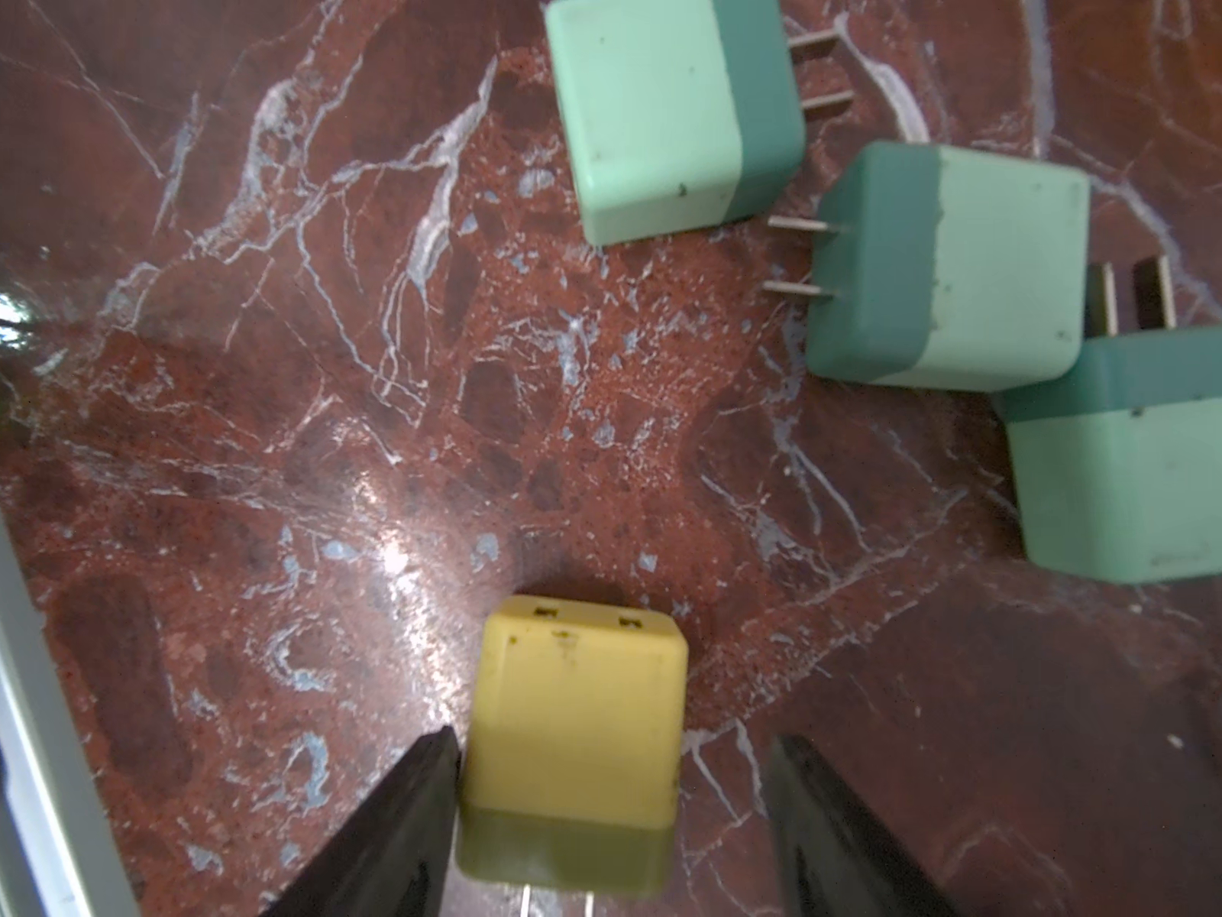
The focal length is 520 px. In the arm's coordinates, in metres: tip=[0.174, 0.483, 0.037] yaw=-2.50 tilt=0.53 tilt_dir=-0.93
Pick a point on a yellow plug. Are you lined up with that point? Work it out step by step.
Yellow plug: at (576, 698)
Going straight down, the gripper lands at: (611, 756)
Error right in the image ≈ -0.006 m
Error up in the image ≈ 0.010 m
Image right, in the arm's axes = (cos(yaw), sin(yaw)) = (cos(-2.50), sin(-2.50)) = (-0.801, -0.598)
Image up, in the arm's axes = (-sin(yaw), cos(yaw)) = (0.598, -0.801)
Move = error right × image right + error up × image up = -0.006 × (-0.801, -0.598) + 0.010 × (0.598, -0.801) = (0.011, -0.004) m
Goal = tip + move = (0.174, 0.483) + (0.011, -0.004) = (0.185, 0.479) m
Distance to move = √(0.011² + (-0.004)²) = 0.012 m
Lined up (within 0.02 m)? 0.012 < 0.02, so yes
